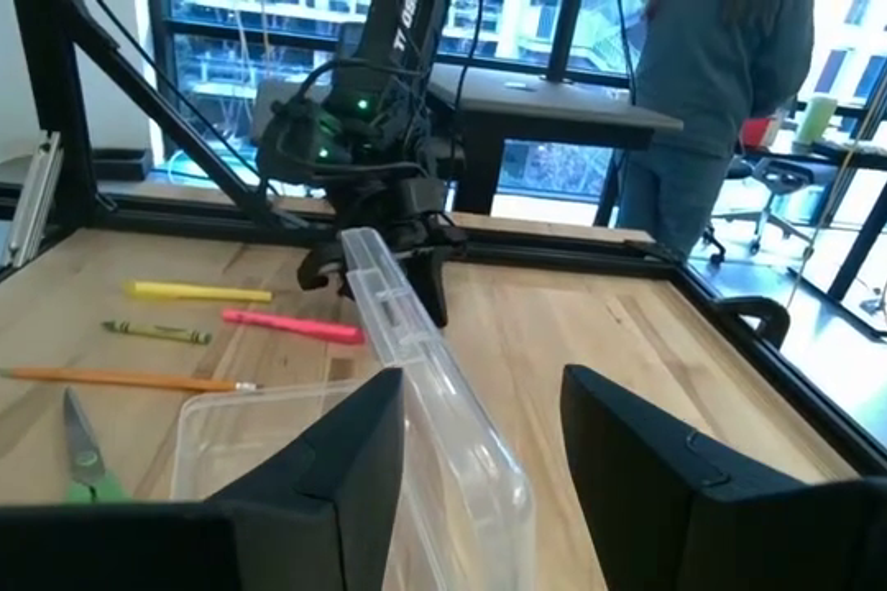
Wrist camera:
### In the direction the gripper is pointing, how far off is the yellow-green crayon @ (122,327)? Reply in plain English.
31.3 cm along the approach axis.

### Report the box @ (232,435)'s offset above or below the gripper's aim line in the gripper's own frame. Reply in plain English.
The up/down move of the end effector in its own frame that lines it up with the box @ (232,435) is 15.9 cm down.

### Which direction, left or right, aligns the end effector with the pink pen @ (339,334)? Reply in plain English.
Left, judging by the image.

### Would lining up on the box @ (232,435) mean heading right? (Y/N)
N

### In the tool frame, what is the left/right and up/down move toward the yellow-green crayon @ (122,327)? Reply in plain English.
The gripper should go 27.1 cm to the left and 12.6 cm down.

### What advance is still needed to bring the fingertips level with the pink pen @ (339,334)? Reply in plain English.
Something like 34.1 cm.

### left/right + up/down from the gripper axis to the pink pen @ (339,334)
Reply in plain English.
Aligning the claw with the pink pen @ (339,334) in the gripper frame takes 9.4 cm to the left and 14.4 cm down.

